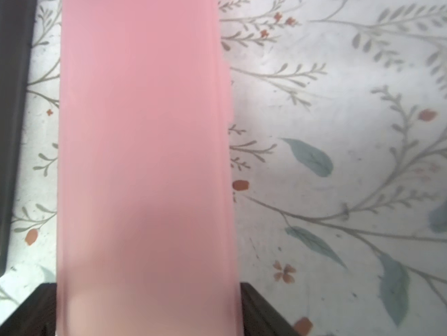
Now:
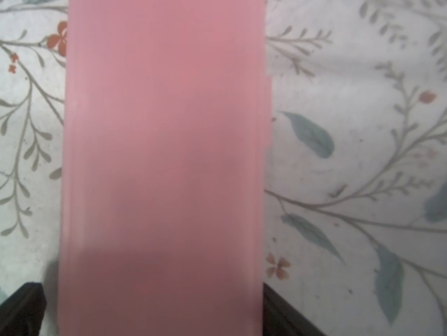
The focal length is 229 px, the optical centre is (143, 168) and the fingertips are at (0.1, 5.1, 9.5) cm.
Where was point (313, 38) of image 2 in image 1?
[308, 71]
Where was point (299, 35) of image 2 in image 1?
[295, 70]
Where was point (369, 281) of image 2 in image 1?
[374, 287]
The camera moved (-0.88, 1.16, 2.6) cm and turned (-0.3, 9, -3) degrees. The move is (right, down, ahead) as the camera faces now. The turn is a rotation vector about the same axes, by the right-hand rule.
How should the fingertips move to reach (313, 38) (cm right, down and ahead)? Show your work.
Match in image 1: (308, 71)
Lens distortion: small
With the camera's turn undone = (308, 71) rotated by (0.3, -9, 3) degrees = (263, 86)
Disparity in x = 263 - 313 = -50 px
Pixels from centre = 263 - 143 = 120 px
Depth = (focal length · move right - pixels from centre · move ahead) / disparity = (229 · (-0.88) - 120 · 2.6) / (-50) = (-201.52 - 312) / (-50) = -513.52 / (-50) = 10.3 cm
Right of the camera ≈ 7.7 cm
Down from the camera ≈ -5.5 cm
From the fingertips = (right, down, depth) - fingertips = (7.7, -5.5, 10.3) - (0.1, 5.1, 9.5) = (7.6, -10.6, 0.8) cm
Would closing now pinch that exact spot? no
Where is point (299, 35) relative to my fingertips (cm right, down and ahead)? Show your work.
Match in image 1: (295, 70)
Lens distortion: small
With the camera's turn undone = (295, 70) rotated by (0.3, -9, 3) degrees = (252, 84)
Disparity in y = 84 - 35 = 49 px
Pixels from centre = 84 - 168 = -84 px
Depth = (focal length · move down - pixels from centre · move ahead) / disparity = (229 · 1.16 - (-84) · 2.6) / 49 = (265.64 - (-218.4)) / 49 = 484.04 / 49 = 9.9 cm
Right of the camera ≈ 6.8 cm
Down from the camera ≈ -5.3 cm
From the fingertips = (right, down, depth) - fingertips = (6.8, -5.3, 9.9) - (0.1, 5.1, 9.5) = (6.7, -10.4, 0.4) cm
Would closing now pinch that exact spot? no
